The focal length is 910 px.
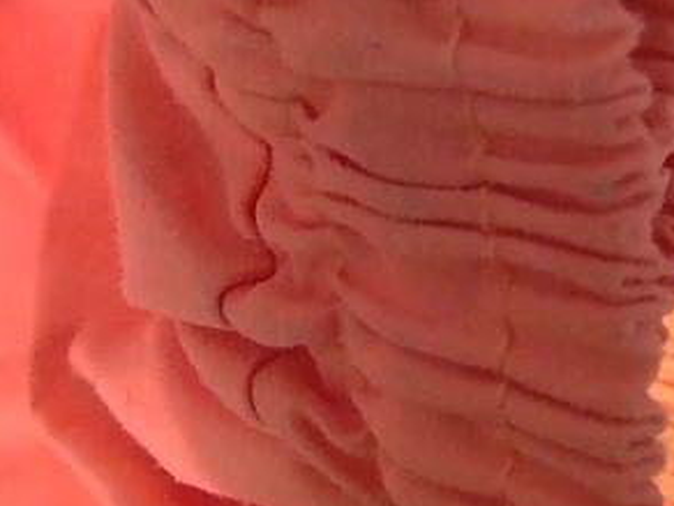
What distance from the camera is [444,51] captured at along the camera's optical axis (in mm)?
64

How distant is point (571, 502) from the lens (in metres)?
0.064

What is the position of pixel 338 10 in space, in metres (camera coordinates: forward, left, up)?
(0.068, 0.000, 0.018)

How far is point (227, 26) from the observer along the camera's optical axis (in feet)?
0.249

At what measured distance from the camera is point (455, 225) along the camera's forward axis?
0.066 metres

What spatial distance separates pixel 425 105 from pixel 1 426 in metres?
0.264

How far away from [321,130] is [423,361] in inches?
0.77

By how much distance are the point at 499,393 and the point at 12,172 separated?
0.801ft

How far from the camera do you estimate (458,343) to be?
6.6 centimetres

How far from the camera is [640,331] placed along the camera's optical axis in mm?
61

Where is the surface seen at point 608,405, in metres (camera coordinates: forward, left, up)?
(0.061, -0.019, -0.011)

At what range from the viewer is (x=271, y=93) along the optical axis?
0.075m

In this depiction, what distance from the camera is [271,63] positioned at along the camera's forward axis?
7.4 centimetres

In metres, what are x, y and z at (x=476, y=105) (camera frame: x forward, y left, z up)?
(0.064, -0.010, 0.011)

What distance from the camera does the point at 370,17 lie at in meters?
0.067

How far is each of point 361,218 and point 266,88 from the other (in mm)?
14

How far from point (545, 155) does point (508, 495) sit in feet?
0.081
